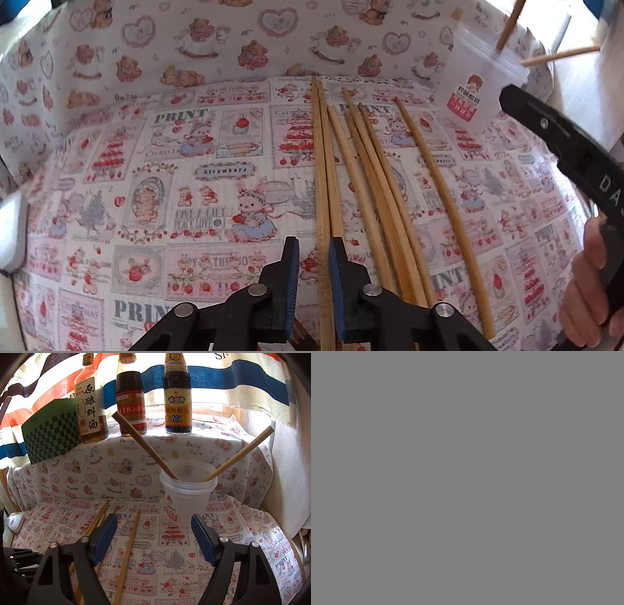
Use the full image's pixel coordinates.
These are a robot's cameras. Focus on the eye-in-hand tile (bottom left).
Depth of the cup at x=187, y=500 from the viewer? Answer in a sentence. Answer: In this image, the depth of the cup at x=187, y=500 is roughly 169 mm.
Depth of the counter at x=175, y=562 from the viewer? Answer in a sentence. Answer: In this image, the depth of the counter at x=175, y=562 is roughly 152 mm.
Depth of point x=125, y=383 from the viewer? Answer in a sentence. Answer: In this image, the depth of point x=125, y=383 is roughly 177 mm.
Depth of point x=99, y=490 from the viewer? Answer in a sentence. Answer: In this image, the depth of point x=99, y=490 is roughly 285 mm.
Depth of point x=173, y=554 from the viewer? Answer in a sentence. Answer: In this image, the depth of point x=173, y=554 is roughly 165 mm.
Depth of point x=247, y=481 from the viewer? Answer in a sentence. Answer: In this image, the depth of point x=247, y=481 is roughly 268 mm.
